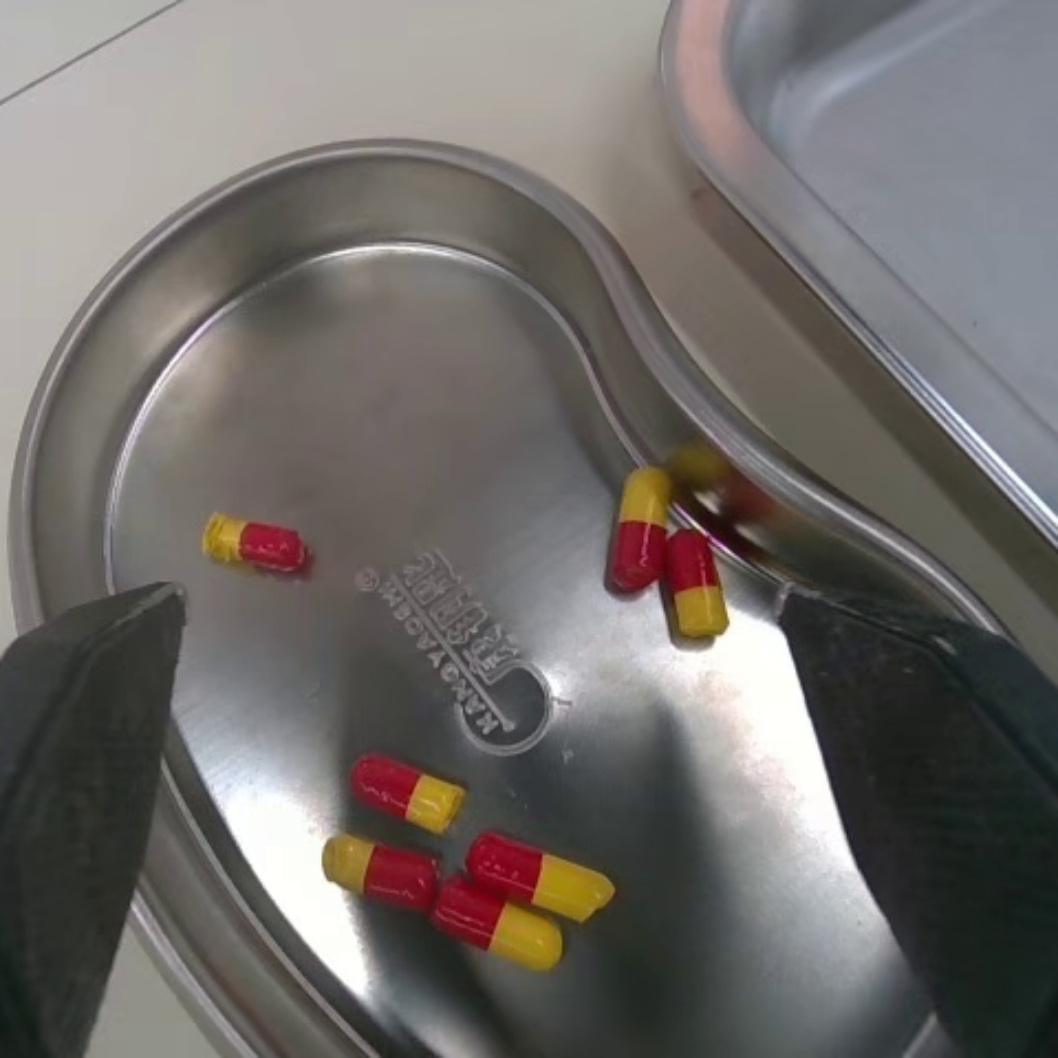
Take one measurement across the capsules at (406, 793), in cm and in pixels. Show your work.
True size ~ 1.8 cm
Edges: (353, 771), (457, 814)
Apparent size = sqrt((457 - 353)**2 + (814 - 771)**2) = 113 px
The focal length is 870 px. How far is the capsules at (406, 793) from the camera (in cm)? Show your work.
Depth = focal length * true size / apparent size = 870 * 1.8 / 113 = 13.9 cm
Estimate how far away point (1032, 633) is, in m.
0.121
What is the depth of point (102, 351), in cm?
15.9
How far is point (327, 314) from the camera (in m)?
0.173
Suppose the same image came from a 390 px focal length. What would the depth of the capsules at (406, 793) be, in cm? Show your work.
Depth = focal length * true size / apparent size = 390 * 1.8 / 113 = 6.2 cm
